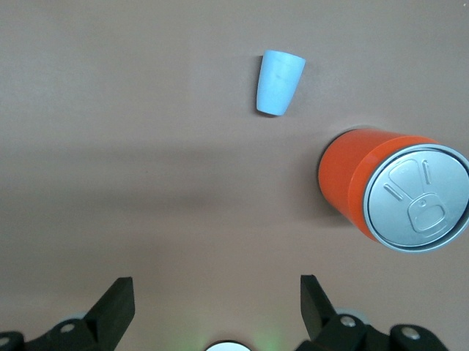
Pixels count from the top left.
Measure the width of the cup near column 281, row 67 from the image. Roughly is fine. 7 centimetres.
distance camera the cup near column 281, row 67
Roughly is fine. 49 centimetres.
Estimate the camera's range to the can near column 399, row 186. Roughly is fine. 40 centimetres.
